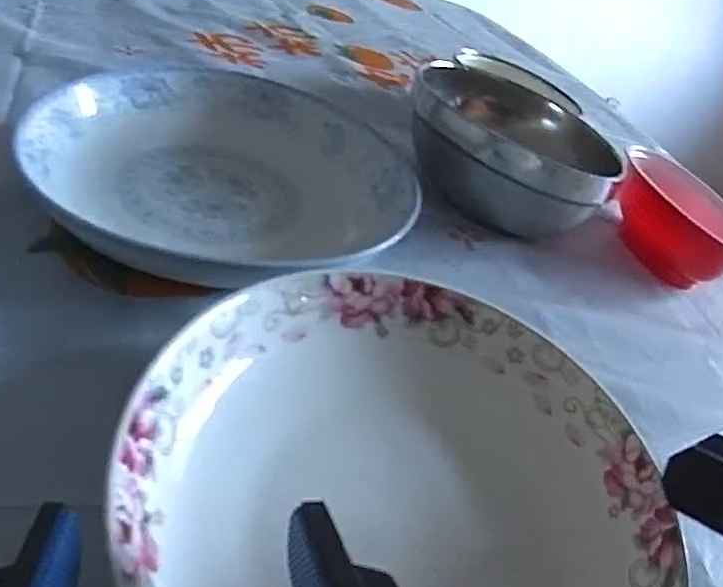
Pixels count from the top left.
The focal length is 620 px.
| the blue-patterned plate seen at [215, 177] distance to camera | 28 cm |
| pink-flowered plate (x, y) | [400, 482] |
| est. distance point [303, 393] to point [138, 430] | 7 cm |
